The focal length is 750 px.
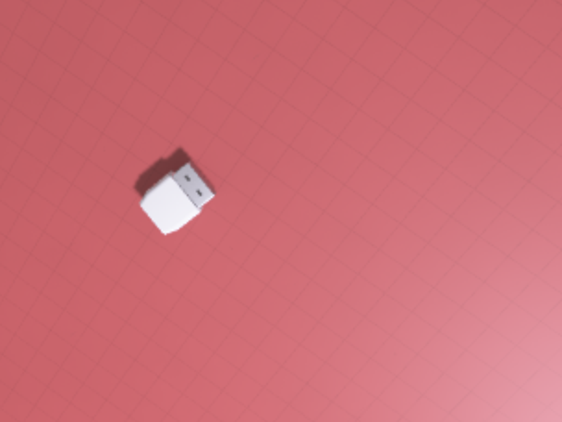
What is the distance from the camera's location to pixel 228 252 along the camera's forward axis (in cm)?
35.0

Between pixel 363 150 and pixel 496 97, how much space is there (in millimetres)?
55

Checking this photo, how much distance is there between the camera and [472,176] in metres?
0.33

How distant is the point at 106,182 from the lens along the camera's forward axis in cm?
34.7

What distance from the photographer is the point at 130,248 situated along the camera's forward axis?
35.4 cm

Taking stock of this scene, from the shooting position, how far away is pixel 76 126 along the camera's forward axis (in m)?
0.34

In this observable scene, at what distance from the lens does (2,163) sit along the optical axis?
350 millimetres

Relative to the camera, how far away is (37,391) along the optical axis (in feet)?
1.25

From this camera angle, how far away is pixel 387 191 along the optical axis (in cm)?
33.7

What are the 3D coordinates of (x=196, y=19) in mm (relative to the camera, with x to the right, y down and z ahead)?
(-36, -81, 326)

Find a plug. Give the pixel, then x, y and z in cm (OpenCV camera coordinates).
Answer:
(176, 198), at (-4.7, -0.5, 33.6)

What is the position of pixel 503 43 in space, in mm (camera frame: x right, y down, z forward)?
(86, -65, 318)
